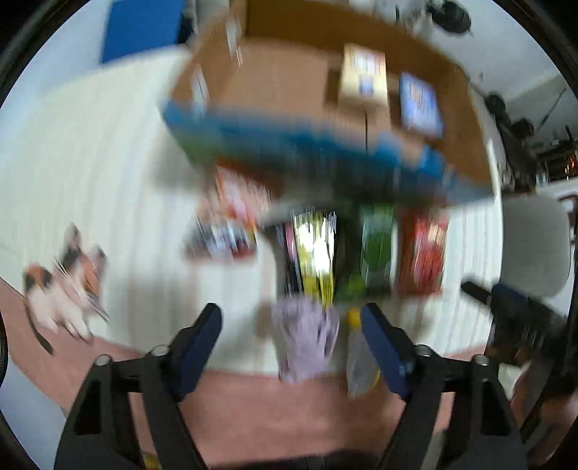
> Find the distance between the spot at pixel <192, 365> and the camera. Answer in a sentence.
The spot at pixel <192, 365> sits about 0.074 m away.
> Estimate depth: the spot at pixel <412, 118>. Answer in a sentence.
The depth is 0.235 m.
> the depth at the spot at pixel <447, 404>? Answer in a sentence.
The spot at pixel <447, 404> sits about 0.333 m away.
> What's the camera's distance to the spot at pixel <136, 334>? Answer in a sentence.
The camera is 0.225 m from the spot at pixel <136, 334>.
